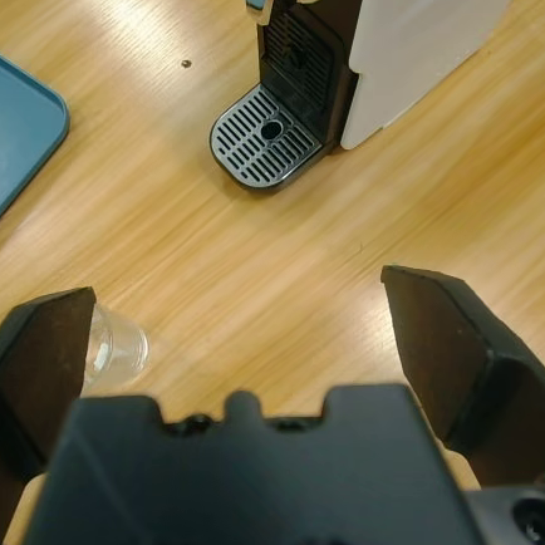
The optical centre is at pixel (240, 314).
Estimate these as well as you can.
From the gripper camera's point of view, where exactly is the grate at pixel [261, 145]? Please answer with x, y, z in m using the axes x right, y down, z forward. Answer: (0.018, -0.146, 0.322)
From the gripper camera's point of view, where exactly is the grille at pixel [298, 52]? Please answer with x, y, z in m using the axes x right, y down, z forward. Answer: (0.040, -0.181, 0.256)
